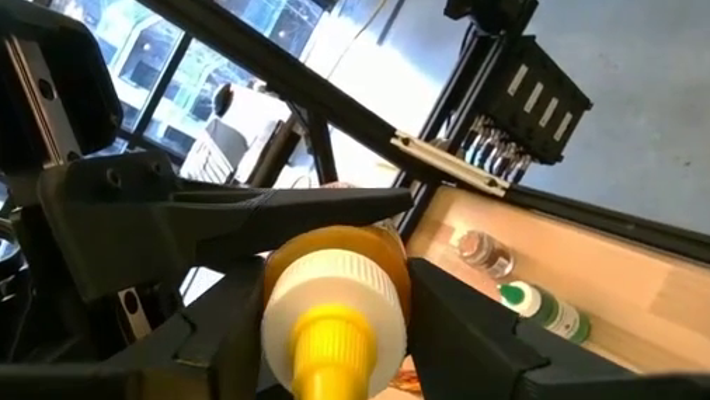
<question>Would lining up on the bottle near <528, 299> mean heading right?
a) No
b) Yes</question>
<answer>b)</answer>
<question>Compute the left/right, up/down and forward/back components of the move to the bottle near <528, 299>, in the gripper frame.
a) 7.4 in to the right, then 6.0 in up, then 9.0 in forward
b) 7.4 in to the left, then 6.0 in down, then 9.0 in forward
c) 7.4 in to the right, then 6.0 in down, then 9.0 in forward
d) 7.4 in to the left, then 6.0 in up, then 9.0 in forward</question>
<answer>c)</answer>
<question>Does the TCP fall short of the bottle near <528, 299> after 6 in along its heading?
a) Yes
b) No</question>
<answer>a)</answer>
